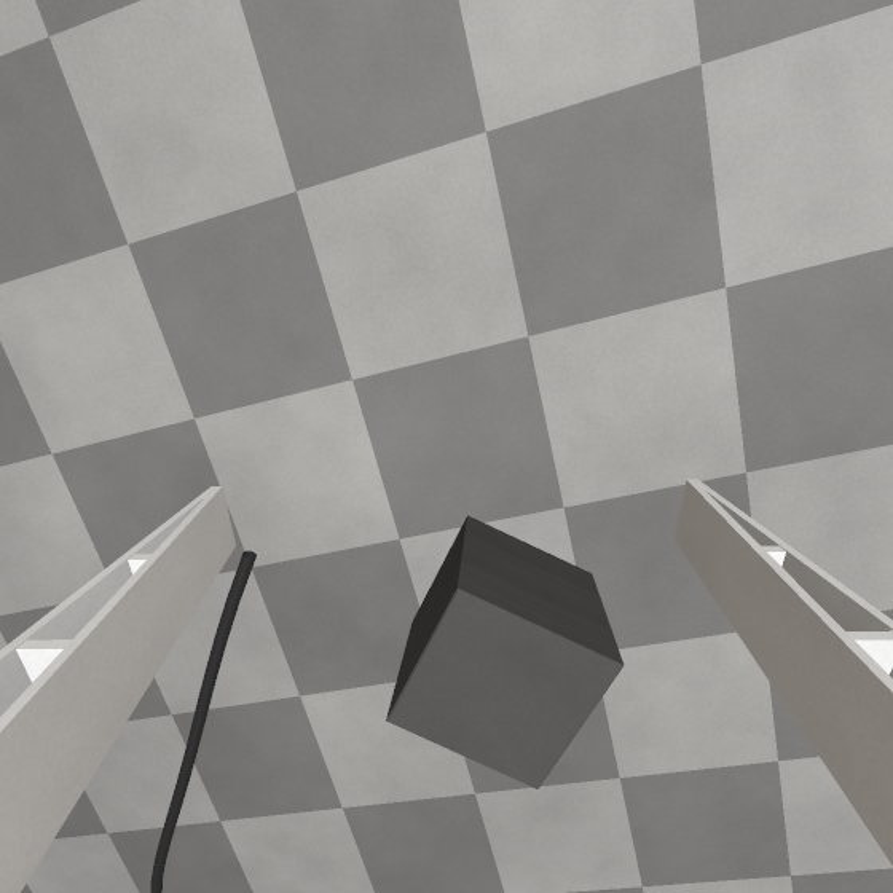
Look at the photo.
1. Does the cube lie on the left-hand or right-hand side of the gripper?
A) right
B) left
A
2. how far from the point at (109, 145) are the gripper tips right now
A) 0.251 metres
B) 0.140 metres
B
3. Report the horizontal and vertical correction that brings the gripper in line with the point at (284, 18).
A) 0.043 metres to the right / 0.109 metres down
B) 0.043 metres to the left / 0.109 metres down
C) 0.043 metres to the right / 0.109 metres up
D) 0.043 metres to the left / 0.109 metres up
D
